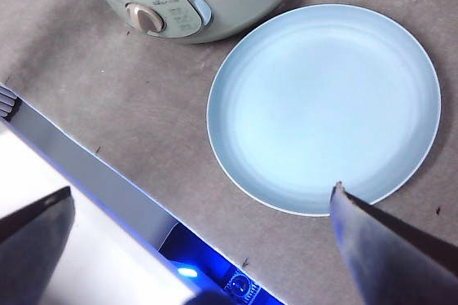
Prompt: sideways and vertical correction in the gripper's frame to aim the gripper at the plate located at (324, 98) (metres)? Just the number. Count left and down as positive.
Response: -0.114, +0.029

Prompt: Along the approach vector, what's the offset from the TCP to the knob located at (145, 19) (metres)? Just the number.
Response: 0.250

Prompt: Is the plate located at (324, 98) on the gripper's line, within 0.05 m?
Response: no

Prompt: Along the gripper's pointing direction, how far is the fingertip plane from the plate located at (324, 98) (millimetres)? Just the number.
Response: 216

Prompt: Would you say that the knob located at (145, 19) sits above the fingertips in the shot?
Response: yes

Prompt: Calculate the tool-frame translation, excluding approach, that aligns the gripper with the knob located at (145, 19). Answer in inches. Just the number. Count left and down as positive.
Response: +2.2, -1.5

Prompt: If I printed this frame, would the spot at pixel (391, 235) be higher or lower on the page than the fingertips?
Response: lower

